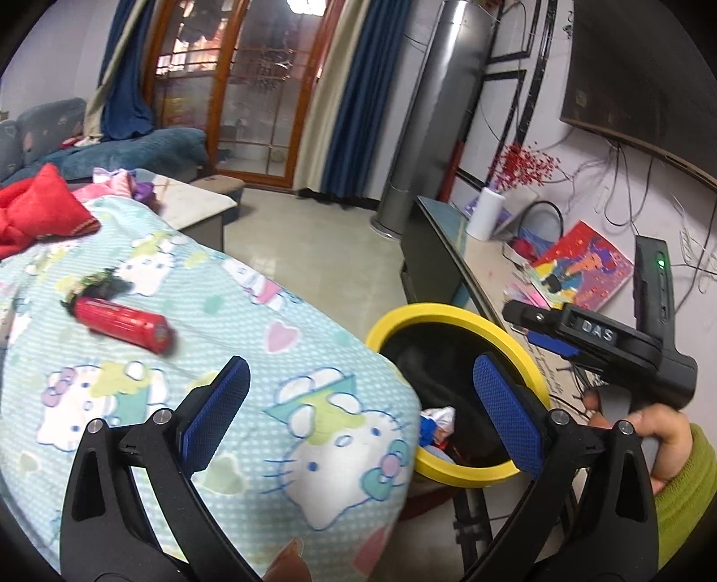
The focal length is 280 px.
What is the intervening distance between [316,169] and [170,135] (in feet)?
3.652

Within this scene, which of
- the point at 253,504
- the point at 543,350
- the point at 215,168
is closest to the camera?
the point at 253,504

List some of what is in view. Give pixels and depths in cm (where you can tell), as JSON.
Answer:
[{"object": "Hello Kitty blanket", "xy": [251, 323], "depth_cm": 22.0}, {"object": "red garment", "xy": [41, 215]}, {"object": "dark scrap", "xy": [105, 284]}, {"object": "red tube-shaped wrapper", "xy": [123, 323], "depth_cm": 15.1}]

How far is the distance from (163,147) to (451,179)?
1920 mm

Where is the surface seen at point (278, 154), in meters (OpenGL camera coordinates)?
(-0.665, 1.095, -2.064)

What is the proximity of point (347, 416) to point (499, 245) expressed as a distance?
1014mm

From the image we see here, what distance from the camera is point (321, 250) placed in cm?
148.0

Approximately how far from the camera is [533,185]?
93.3 cm

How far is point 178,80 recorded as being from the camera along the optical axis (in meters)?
1.519

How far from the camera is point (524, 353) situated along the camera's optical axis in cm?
35.6

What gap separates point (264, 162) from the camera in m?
2.107

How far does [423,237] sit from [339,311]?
18.03 inches

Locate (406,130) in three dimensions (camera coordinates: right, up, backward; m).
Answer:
(0.301, 0.975, -1.526)

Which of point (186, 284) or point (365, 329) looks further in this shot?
point (365, 329)

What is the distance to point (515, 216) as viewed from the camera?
98.4 centimetres

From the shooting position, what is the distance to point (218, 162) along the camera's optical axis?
2.076m

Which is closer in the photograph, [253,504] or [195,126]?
[253,504]

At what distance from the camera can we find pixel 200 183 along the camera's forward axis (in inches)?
51.67
